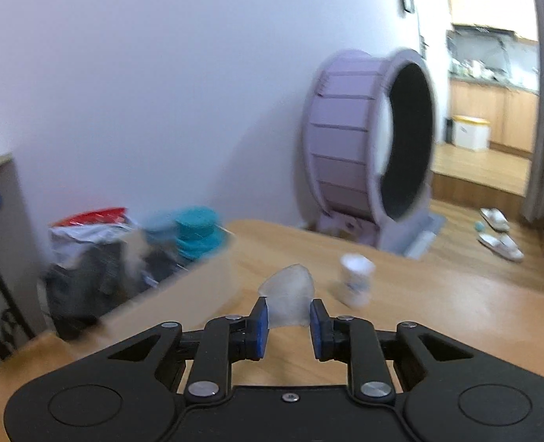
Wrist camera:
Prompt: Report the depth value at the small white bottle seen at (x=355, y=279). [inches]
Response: 10.4 inches

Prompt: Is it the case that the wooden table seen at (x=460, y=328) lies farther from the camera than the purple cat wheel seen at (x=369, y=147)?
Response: no

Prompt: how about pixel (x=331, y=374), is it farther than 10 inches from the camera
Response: no

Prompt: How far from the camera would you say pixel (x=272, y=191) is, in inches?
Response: 46.6 inches

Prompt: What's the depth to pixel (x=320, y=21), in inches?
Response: 42.6 inches

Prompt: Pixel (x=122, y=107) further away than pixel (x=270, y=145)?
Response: no

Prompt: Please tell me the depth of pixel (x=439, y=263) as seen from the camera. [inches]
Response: 44.7 inches

